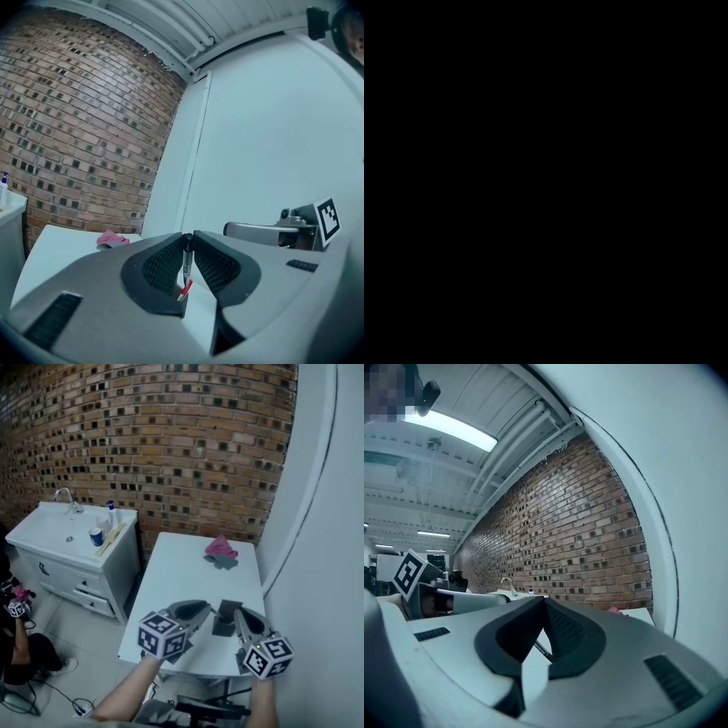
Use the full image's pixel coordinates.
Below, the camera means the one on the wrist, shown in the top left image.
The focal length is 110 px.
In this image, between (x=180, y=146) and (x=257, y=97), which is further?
(x=180, y=146)

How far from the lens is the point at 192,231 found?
0.492m

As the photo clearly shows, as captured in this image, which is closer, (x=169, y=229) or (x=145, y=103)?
(x=169, y=229)

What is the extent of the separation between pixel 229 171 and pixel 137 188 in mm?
659

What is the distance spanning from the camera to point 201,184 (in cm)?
54.3

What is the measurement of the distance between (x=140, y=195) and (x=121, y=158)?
0.309 meters

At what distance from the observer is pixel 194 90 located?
911mm

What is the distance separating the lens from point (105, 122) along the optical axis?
0.596 metres

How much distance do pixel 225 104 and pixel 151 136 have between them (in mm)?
616

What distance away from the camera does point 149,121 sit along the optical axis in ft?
2.704

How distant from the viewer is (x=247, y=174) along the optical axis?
0.389 m

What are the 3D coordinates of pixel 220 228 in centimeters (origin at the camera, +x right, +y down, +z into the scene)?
(15.8, 19.2, 40.5)

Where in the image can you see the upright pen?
[187, 259]

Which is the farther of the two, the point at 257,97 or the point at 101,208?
the point at 101,208

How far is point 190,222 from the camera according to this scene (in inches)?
20.40

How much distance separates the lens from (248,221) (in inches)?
13.27

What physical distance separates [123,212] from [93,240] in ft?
0.977

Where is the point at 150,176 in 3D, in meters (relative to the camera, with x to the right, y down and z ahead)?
(-0.261, -0.044, 0.866)
